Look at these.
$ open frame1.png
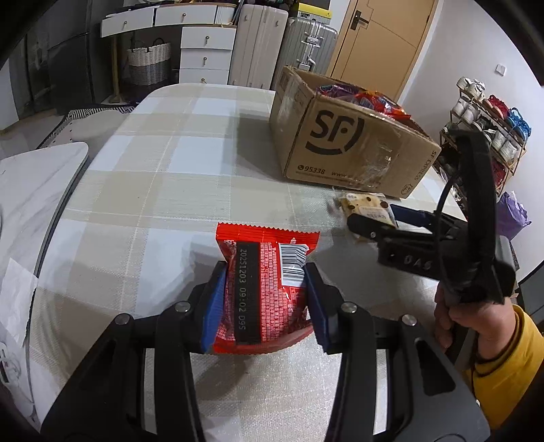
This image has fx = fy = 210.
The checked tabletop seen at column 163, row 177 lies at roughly 21 centimeters from the camera.
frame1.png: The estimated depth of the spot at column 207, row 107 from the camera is 33 centimeters.
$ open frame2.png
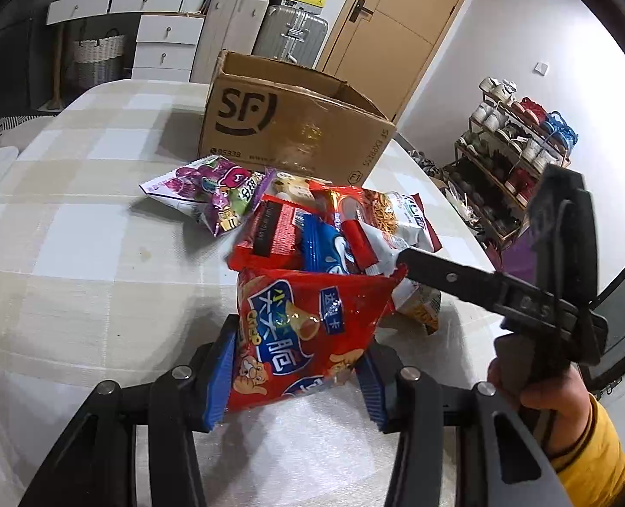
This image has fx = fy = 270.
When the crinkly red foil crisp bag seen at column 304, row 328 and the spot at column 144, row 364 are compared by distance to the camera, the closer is the crinkly red foil crisp bag seen at column 304, row 328.
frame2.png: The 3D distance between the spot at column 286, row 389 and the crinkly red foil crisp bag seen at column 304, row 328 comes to 3 centimeters.
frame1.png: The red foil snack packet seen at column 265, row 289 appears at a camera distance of 10 centimeters.
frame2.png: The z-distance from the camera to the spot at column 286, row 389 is 10 centimeters.
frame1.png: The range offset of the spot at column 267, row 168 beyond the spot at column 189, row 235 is 8 centimeters.
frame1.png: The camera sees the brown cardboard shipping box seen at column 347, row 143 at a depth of 20 centimeters.
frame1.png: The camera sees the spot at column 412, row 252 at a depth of 13 centimeters.
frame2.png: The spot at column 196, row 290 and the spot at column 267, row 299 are 9 centimeters apart.
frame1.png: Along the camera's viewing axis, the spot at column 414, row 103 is 164 centimeters out.
